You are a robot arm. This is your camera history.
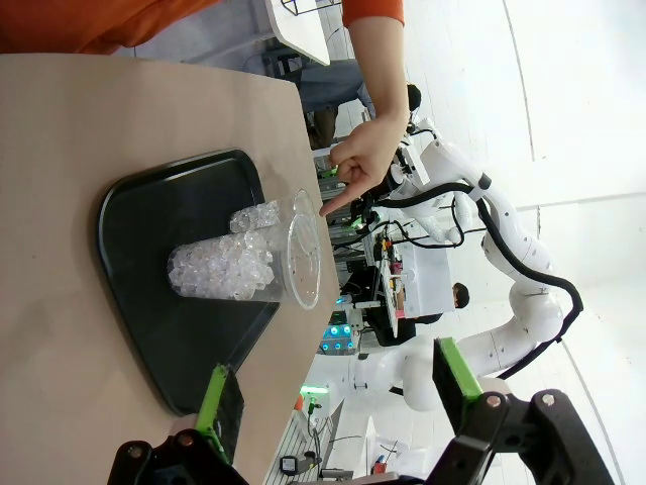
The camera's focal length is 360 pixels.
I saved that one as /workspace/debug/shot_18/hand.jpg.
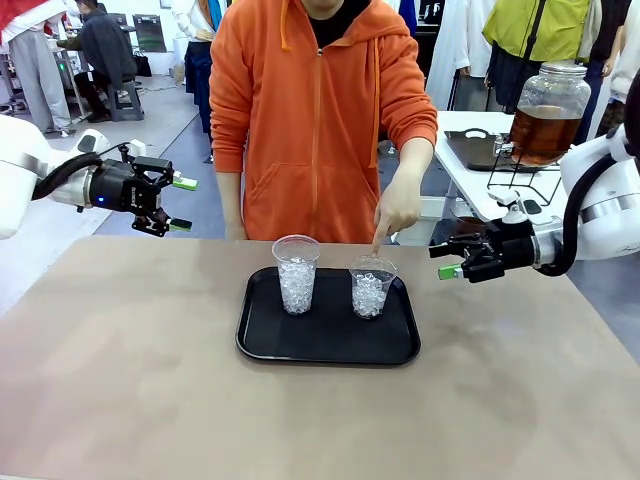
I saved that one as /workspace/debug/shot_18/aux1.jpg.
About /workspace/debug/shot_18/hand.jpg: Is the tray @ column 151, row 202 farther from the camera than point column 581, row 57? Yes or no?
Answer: No.
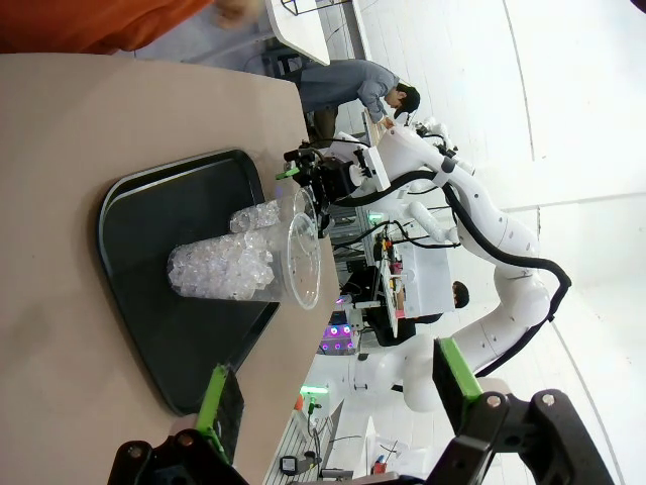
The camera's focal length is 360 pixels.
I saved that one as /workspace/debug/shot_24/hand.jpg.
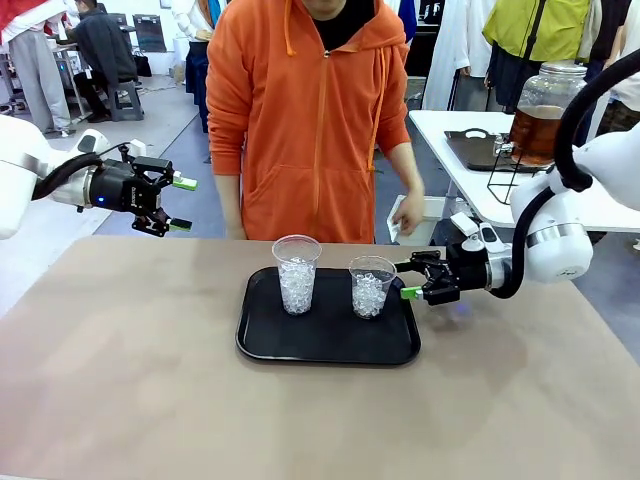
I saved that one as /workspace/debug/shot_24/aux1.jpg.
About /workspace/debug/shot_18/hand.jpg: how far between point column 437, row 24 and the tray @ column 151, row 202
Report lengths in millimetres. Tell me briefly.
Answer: Roughly 4062 millimetres.
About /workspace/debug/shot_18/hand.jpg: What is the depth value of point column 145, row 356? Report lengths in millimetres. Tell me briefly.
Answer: Around 308 millimetres.
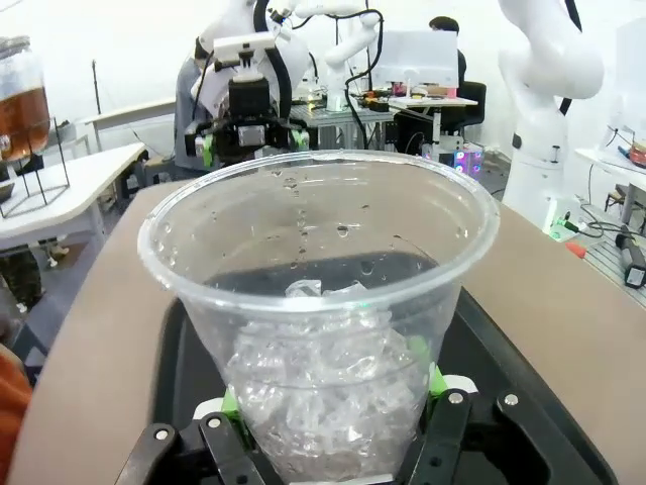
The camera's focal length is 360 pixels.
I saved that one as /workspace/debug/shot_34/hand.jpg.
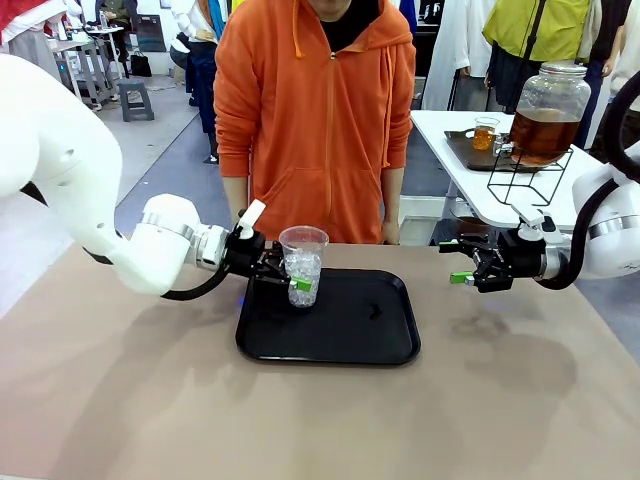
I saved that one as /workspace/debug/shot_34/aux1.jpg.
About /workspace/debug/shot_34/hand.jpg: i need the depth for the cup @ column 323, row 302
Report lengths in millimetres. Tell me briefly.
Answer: About 74 millimetres from the camera.
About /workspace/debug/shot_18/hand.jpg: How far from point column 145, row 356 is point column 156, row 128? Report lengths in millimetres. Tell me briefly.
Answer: Around 246 millimetres.
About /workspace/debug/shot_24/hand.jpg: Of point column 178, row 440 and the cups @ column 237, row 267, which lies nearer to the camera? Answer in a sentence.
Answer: Point column 178, row 440 is in front.
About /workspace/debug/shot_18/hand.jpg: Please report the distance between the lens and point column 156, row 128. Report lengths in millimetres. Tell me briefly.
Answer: Looks like 356 millimetres.
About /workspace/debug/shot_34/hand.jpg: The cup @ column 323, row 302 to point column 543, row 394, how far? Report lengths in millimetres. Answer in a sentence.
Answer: I get 224 millimetres.
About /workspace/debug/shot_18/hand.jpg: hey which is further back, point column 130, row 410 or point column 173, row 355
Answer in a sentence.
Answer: I'd go with point column 173, row 355.
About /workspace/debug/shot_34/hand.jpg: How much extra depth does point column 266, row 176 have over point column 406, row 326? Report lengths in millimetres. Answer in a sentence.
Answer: Point column 266, row 176 is farther by 62 millimetres.
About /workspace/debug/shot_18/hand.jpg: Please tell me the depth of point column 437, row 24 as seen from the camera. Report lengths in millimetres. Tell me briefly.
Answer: Estimated at 3251 millimetres.
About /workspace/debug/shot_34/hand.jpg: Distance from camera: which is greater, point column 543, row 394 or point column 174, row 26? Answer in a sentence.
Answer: I think point column 174, row 26.
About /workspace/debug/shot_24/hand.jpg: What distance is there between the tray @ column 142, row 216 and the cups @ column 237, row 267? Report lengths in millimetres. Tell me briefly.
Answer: Somewhere around 115 millimetres.
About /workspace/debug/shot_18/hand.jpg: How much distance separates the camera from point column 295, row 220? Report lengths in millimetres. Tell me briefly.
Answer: About 331 millimetres from the camera.
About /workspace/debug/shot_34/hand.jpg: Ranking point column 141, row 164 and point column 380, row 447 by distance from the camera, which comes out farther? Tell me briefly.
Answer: Farther: point column 141, row 164
